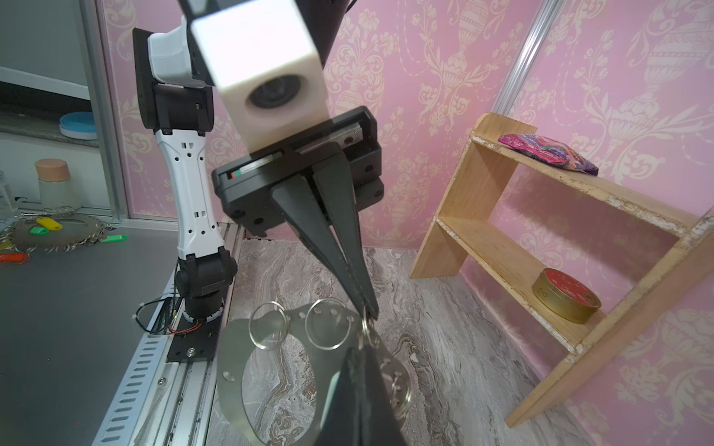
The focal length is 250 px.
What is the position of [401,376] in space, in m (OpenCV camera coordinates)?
(0.020, 0.071, 0.120)

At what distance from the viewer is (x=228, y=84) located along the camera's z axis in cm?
7.4

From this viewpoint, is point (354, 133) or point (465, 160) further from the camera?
point (465, 160)

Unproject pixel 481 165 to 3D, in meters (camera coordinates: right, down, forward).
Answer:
(0.320, -0.127, 0.654)

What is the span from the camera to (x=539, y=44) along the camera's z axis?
71.7cm

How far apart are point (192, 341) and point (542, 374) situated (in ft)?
2.57

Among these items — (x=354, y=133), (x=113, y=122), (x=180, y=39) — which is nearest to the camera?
(x=354, y=133)

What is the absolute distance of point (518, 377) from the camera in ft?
1.94

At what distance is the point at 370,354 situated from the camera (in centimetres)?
8.8

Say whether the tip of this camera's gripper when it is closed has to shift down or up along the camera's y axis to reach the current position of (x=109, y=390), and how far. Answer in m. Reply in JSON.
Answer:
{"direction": "down", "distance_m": 0.189}

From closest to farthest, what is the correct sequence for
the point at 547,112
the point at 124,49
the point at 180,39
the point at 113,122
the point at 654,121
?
the point at 180,39 → the point at 654,121 → the point at 124,49 → the point at 113,122 → the point at 547,112

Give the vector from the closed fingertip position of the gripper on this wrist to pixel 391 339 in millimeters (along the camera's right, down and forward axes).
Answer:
(77, 215, 486)

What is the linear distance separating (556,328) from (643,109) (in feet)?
1.51

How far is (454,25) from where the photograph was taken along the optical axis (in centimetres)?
67.0

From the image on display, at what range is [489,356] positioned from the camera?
61.9cm

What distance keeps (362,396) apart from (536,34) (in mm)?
973

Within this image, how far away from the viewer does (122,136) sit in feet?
1.96

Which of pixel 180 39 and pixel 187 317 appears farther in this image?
pixel 187 317

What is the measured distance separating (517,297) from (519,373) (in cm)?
25.1

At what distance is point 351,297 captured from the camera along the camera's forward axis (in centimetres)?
12.6

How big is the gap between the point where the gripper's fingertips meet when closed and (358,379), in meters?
0.02

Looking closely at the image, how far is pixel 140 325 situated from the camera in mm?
452

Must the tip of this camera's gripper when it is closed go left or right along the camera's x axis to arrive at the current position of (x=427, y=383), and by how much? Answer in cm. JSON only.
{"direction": "right", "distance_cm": 14.3}

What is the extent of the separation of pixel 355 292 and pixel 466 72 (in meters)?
0.82

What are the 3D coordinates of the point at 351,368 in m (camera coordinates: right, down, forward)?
(-0.002, 0.045, 0.080)

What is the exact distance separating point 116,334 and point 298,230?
521 millimetres
